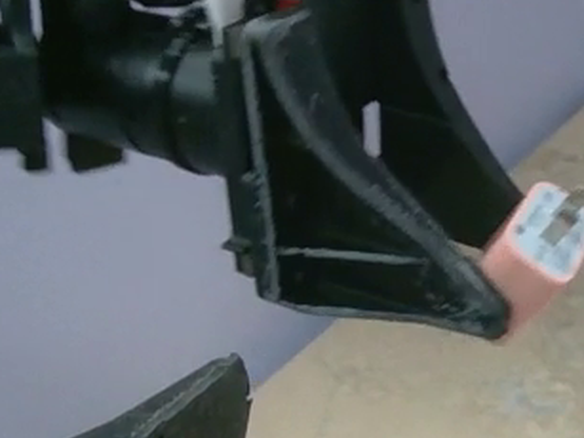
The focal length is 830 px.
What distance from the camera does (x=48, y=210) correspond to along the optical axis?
2.230 ft

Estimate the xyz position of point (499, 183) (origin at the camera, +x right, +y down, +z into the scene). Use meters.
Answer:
(0.076, -0.013, 0.295)

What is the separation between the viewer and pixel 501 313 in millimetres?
256

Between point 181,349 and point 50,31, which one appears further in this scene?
point 181,349

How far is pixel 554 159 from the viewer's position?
80.1 centimetres

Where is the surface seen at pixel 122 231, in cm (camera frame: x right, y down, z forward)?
(-13.1, 1.0, 70.7)

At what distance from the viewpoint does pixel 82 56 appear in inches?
13.13

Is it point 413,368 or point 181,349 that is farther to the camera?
point 181,349

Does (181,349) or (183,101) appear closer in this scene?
(183,101)

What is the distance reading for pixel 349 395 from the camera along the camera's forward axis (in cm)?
70.1

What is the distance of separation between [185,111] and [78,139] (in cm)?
7.5

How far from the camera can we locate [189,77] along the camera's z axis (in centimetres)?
30.5

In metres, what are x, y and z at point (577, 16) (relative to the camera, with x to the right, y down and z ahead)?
(0.302, -0.217, 0.842)

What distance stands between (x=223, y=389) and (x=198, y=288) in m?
0.619

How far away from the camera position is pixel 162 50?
0.314 metres

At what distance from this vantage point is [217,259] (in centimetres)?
74.7

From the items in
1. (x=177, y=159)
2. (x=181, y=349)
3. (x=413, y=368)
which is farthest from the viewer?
(x=181, y=349)

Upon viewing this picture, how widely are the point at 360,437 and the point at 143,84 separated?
0.419m

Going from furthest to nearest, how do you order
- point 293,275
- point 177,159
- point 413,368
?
point 413,368, point 177,159, point 293,275

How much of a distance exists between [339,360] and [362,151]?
50.2cm

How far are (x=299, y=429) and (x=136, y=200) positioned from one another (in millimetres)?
228

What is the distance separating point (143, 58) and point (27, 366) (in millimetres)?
454

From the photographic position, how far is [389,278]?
274 millimetres
